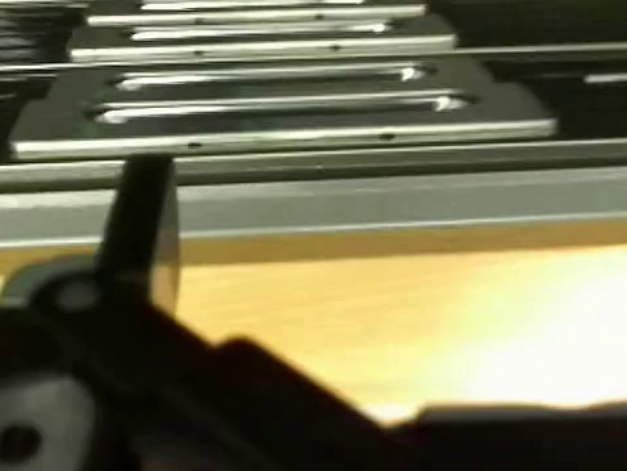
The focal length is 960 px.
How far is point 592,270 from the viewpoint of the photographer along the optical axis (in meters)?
0.30

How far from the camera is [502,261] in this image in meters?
0.30

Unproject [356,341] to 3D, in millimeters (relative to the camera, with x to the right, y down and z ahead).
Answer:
(14, 33, 311)

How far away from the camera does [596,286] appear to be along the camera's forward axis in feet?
1.01

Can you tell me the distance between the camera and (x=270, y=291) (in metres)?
0.30

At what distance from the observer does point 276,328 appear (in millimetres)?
307

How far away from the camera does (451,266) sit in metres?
0.30

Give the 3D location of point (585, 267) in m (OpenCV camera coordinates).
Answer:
(0.085, 0.010, 0.305)

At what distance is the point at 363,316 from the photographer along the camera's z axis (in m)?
0.31

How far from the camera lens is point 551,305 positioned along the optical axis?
31.0 centimetres

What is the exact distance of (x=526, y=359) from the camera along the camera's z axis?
0.32m
